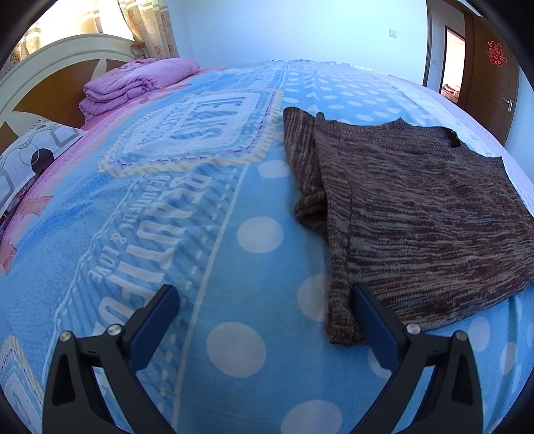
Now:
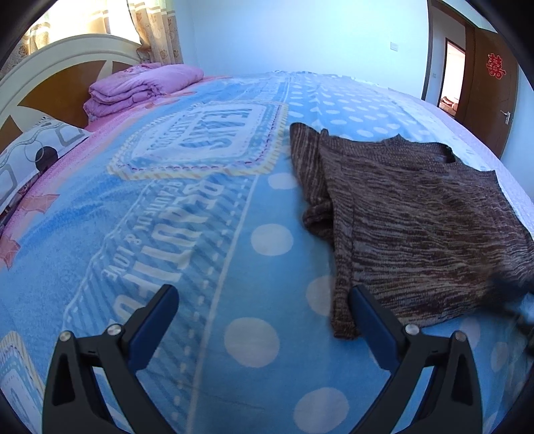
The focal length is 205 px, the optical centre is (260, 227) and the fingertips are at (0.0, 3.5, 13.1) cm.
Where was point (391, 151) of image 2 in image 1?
[392, 134]
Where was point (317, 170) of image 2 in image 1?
[311, 156]
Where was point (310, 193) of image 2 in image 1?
[302, 182]
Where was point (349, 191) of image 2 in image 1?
[346, 179]
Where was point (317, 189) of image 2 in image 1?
[311, 177]
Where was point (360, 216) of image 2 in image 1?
[359, 207]
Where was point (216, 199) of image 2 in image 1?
[203, 191]
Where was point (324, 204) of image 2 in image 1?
[318, 194]
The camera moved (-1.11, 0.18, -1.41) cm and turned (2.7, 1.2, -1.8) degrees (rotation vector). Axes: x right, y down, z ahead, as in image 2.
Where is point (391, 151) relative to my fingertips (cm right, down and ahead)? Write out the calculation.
Match in image 1: (392, 134)
Lens distortion: too large to triangulate
Depth by eye ≈ 23.2 cm
Right of the camera ≈ 18.6 cm
Down from the camera ≈ -10.9 cm
From the fingertips = (right, down, depth) − fingertips = (18.6, -10.9, 23.2) − (0.0, 3.5, 13.1) = (18.6, -14.4, 10.1) cm
Between the fingers? no
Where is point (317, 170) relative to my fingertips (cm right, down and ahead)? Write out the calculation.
Match in image 1: (311, 156)
Lens distortion: small
Corrected for the turn = (311, 156) rotated by (-2.7, -1.2, 1.8) degrees = (308, 169)
Parallax in x = 308 − 317 = -9 px, too small to triangulate
Depth by eye ≈ 18.6 cm
Right of the camera ≈ 5.5 cm
Down from the camera ≈ -5.5 cm
From the fingertips = (right, down, depth) − fingertips = (5.5, -5.5, 18.6) − (0.0, 3.5, 13.1) = (5.5, -9.0, 5.5) cm
Between the fingers? no
